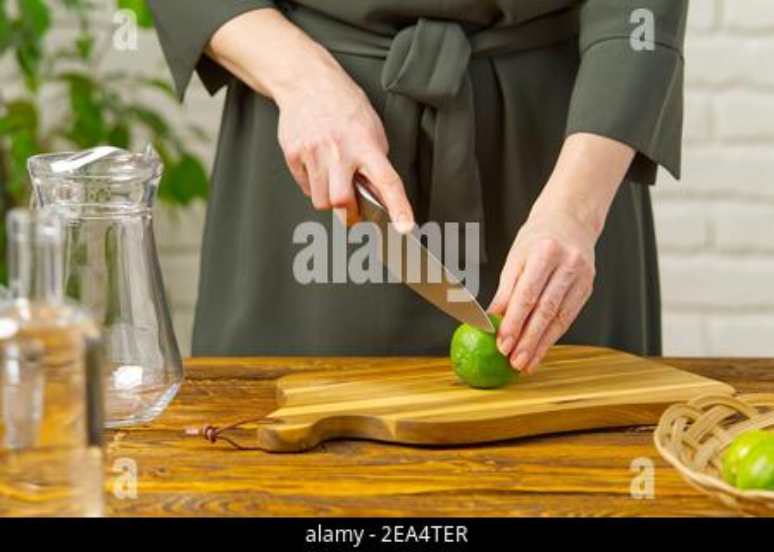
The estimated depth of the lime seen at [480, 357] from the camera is 1.83 m.
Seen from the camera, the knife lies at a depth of 1.85 m.
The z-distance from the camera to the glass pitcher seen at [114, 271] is 1.73 m.
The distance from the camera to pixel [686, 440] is 1.65 m.
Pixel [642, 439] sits 1.77 m from the camera.
